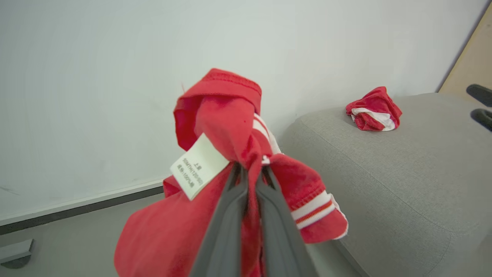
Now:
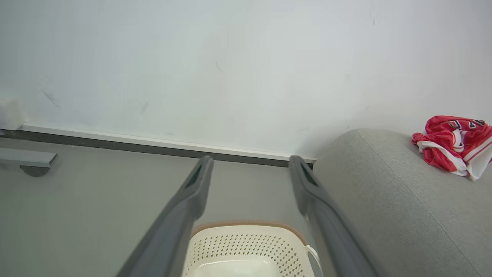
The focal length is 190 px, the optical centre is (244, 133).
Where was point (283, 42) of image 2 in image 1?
[209, 67]
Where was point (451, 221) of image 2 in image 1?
[386, 175]
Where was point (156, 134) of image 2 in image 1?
[123, 183]
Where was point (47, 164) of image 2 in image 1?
[27, 252]
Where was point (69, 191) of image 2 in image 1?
[58, 268]
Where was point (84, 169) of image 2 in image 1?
[65, 243]
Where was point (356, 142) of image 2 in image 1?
[301, 130]
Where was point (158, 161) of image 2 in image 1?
[135, 207]
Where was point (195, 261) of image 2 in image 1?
out of view
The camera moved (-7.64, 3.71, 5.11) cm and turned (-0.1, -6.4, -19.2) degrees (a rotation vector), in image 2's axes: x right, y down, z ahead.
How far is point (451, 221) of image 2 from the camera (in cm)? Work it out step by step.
In image 1: (386, 175)
Lens distortion: too large to triangulate
Estimated depth ≈ 34.3 cm
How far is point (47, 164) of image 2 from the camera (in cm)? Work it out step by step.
In image 1: (27, 252)
Lens distortion: too large to triangulate
Estimated depth ≈ 46.8 cm
